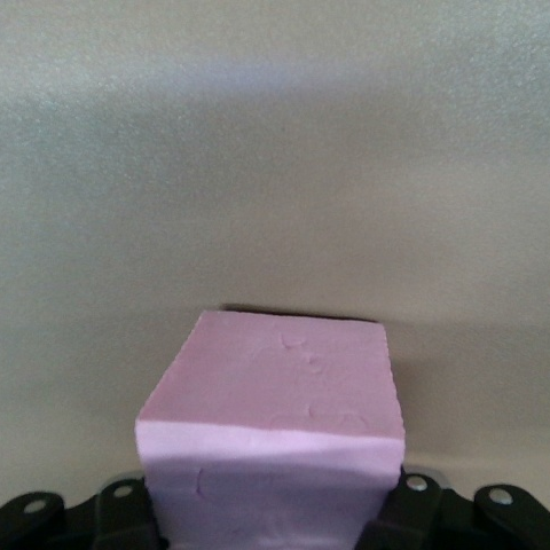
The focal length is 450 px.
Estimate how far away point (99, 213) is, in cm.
15.2
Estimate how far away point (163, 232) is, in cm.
15.3
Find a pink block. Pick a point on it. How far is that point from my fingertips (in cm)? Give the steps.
Where the fingertips would meet: pixel (282, 438), depth ≈ 16.4 cm
Pink block: pixel (269, 429), depth ≈ 9.6 cm
Ahead = object depth - fingertip depth = 9.6 - 16.4 = -6.8 cm
Right of the fingertips ≈ 0.2 cm
Down from the fingertips ≈ -2.7 cm
Straight-line distance = sqrt(ahead^2 + right^2 + down^2) = sqrt((-6.8)^2 + 0.2^2 + (-2.7)^2) = 7.3 cm
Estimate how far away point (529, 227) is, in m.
0.14
